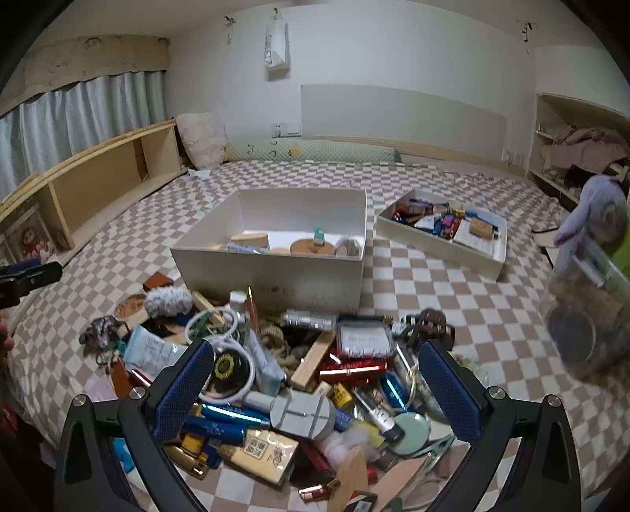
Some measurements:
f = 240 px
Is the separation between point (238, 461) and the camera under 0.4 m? Yes
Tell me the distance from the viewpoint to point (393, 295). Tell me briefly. The z-distance from the camera to point (393, 295) is 0.384 m.
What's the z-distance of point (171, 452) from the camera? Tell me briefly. Judging by eye, point (171, 452) is 0.174 m from the camera.
